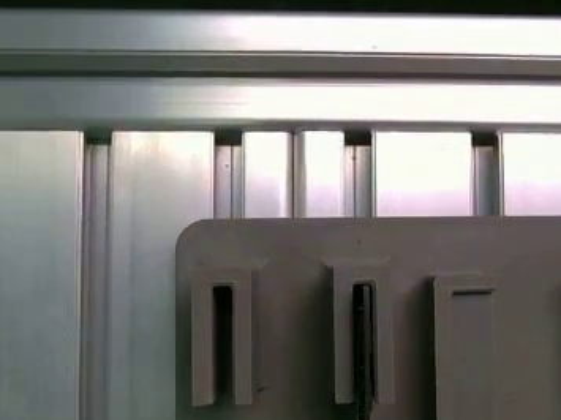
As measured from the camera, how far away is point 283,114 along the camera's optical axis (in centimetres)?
19.3

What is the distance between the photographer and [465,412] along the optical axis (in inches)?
6.60

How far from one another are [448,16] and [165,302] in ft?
0.40

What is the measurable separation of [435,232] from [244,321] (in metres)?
0.06

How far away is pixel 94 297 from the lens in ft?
0.62

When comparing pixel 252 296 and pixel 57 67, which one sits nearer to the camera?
pixel 252 296

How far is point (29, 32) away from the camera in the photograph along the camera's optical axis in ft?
0.64

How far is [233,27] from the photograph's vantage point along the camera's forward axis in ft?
0.64

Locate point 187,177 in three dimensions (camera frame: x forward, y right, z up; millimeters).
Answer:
(192, -28, 9)

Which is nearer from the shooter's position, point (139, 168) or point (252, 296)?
point (252, 296)

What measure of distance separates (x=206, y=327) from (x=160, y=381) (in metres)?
0.04

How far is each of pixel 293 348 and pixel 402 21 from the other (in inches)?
4.14

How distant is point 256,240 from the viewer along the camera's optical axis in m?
0.18

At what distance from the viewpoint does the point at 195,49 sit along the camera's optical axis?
0.20 meters

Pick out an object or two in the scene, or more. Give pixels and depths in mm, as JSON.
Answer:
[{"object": "ribbed aluminium table", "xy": [27, 335], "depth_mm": 188}]

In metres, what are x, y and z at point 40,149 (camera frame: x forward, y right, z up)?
(0.194, -0.072, 0.018)

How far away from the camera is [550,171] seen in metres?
0.19
